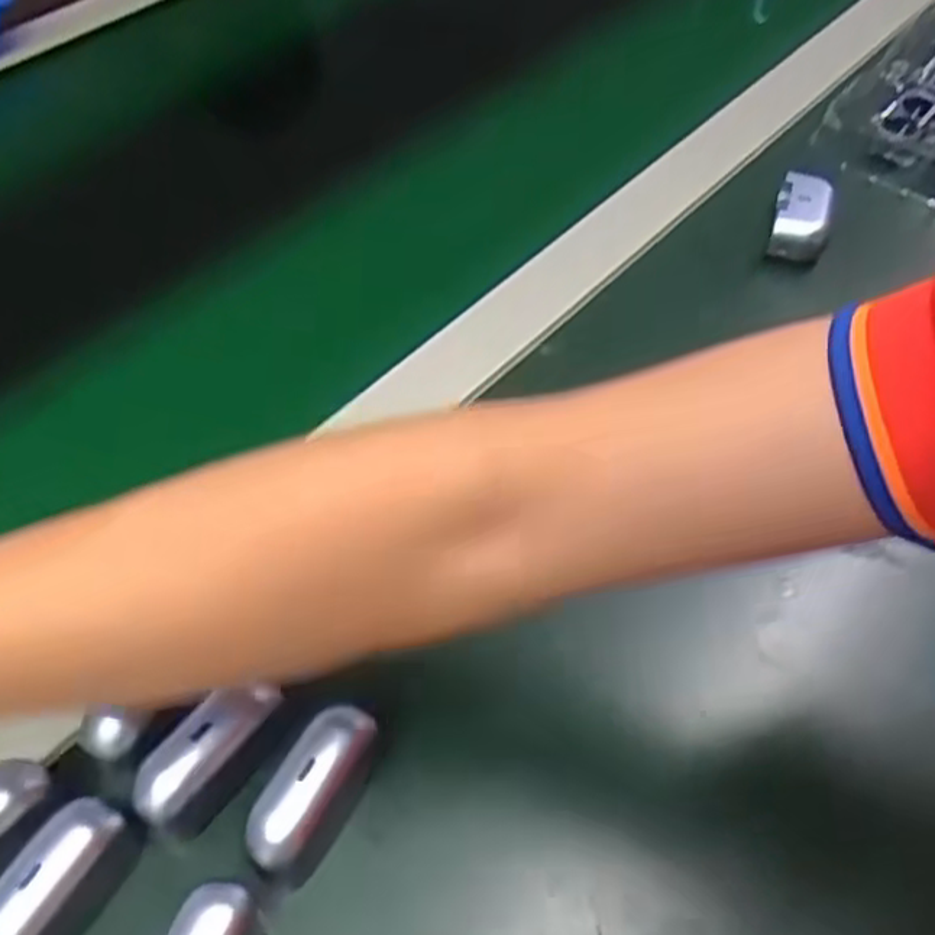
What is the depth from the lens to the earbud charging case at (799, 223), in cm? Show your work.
Edges: (811, 174), (792, 263)
Physical span parallel to the image plane ≈ 5.0 cm
Apparent span = sqrt((811 - 792)^2 + (263 - 174)^2) = 91 px
Focal length ≈ 940 px
Depth = focal length * physical span / apparent span = 940 * 5.0 / 91 = 51.6 cm
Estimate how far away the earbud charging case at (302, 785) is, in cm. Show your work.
Edges: (365, 712), (262, 870)
Physical span parallel to the image plane ≈ 6.4 cm
Apparent span = sqrt((365 - 262)^2 + (870 - 712)^2) = 189 px
Depth = focal length * physical span / apparent span = 940 * 6.4 / 189 = 31.8 cm
